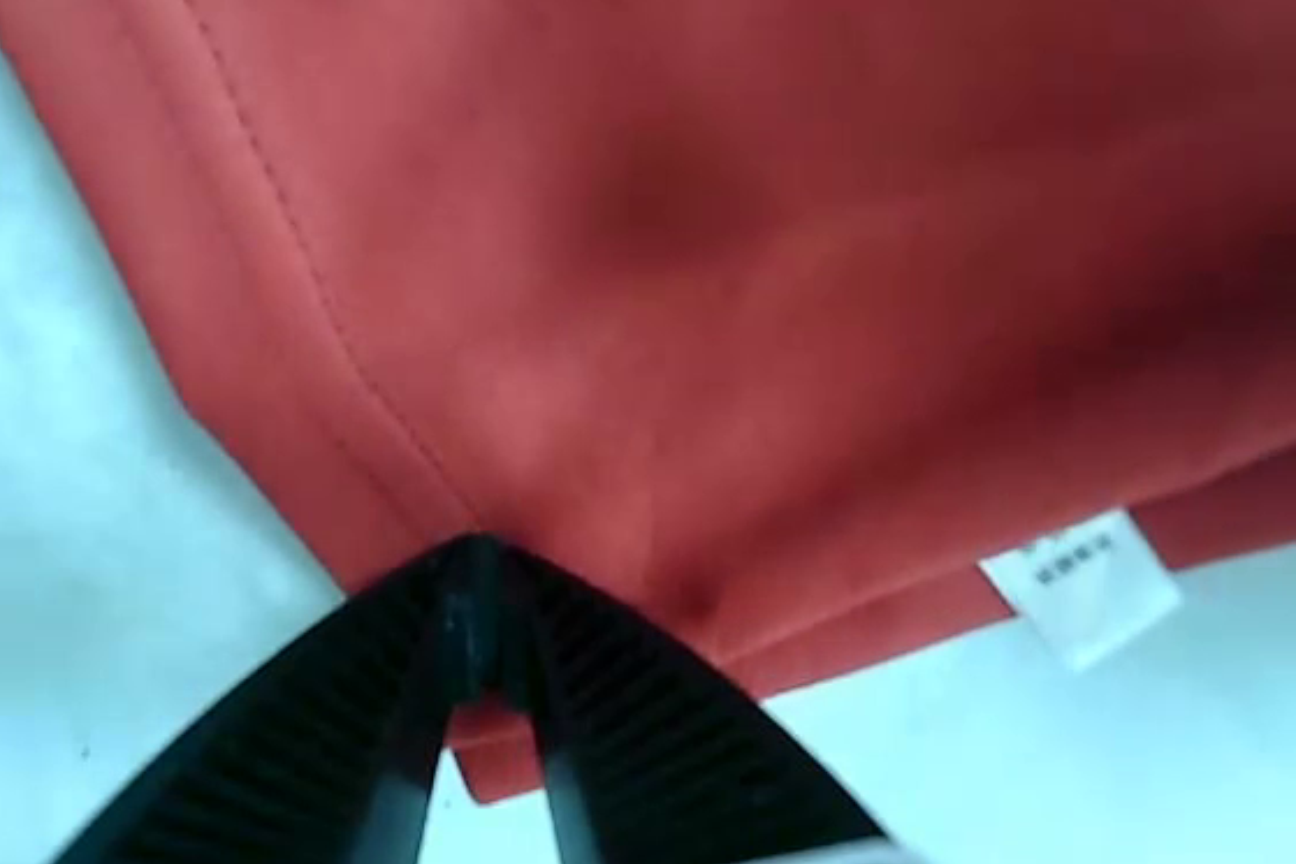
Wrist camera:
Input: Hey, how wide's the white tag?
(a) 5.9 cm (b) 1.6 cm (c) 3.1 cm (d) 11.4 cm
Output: (b) 1.6 cm
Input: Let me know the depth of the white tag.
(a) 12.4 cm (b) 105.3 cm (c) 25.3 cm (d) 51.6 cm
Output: (a) 12.4 cm
